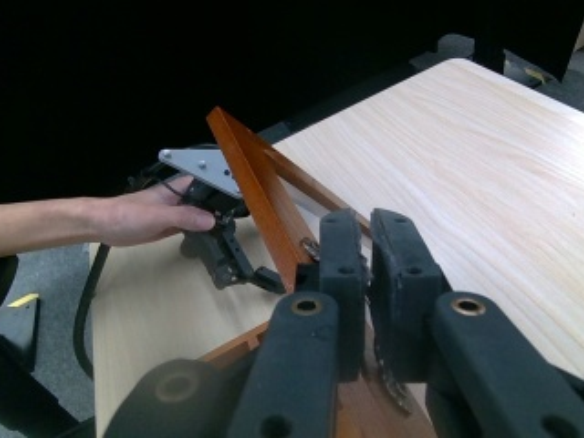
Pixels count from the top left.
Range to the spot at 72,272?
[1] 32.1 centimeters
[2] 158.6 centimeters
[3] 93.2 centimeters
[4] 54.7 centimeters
[2] 158.6 centimeters
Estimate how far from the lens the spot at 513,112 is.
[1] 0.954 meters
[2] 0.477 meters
[2] 0.477 meters
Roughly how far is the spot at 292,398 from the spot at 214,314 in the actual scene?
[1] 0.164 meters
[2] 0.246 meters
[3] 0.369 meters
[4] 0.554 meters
[3] 0.369 meters
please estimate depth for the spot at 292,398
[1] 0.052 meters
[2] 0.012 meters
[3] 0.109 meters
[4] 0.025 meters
[1] 0.052 meters
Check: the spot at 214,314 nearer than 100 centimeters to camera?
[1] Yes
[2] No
[1] Yes
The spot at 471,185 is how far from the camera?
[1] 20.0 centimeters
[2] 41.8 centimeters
[2] 41.8 centimeters
